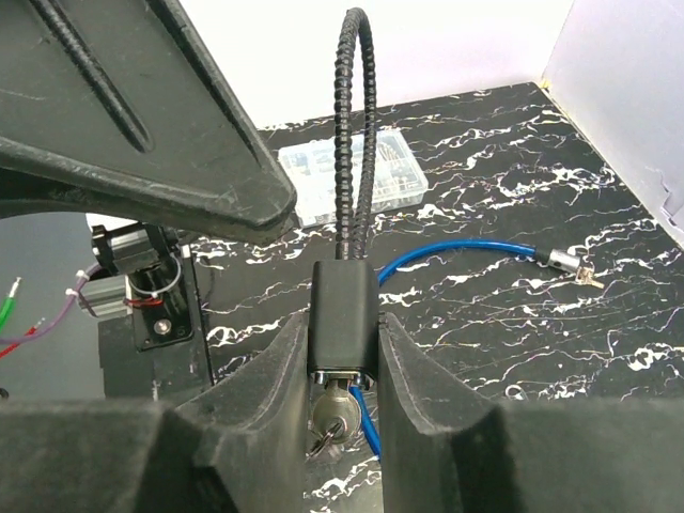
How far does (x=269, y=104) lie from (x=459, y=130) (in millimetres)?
340

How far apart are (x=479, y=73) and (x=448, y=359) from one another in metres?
0.602

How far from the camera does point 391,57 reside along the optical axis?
820 mm

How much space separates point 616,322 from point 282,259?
0.462 m

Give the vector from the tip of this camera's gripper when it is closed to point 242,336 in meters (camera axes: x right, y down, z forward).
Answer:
(-0.126, 0.080, 0.434)

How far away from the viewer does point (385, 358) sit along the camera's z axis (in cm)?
10.2

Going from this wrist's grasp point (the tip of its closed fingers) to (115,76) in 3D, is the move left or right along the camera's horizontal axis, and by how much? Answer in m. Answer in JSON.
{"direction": "left", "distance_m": 0.052}

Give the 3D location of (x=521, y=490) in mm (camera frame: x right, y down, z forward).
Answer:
(14, 18, 34)

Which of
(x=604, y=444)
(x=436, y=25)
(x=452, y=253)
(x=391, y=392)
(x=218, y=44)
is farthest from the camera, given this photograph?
(x=436, y=25)

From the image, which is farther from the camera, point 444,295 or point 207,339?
point 444,295

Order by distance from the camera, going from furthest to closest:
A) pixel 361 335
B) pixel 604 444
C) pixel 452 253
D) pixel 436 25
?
pixel 436 25 > pixel 452 253 > pixel 361 335 > pixel 604 444

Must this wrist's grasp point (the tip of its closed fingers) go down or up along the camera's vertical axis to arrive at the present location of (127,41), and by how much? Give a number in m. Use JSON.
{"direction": "up", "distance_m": 0.070}

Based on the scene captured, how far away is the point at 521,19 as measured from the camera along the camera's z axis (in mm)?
831

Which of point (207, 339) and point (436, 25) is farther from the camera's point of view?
point (436, 25)

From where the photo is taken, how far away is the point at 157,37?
0.108 meters

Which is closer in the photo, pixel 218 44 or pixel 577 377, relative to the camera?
pixel 577 377

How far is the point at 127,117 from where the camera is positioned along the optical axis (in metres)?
0.104

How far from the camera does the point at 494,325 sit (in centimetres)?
60.3

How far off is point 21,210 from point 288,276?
0.495m

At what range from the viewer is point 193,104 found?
0.358ft

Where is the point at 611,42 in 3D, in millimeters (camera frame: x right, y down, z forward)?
(451, -358, 762)

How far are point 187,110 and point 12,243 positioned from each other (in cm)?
68.9

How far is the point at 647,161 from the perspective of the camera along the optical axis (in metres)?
0.745

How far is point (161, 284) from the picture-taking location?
1.902 feet

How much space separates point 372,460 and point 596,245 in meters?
0.463

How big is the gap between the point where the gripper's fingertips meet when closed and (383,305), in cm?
47.2

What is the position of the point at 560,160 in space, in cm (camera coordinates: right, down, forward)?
(37.8, -16.5, 79.2)
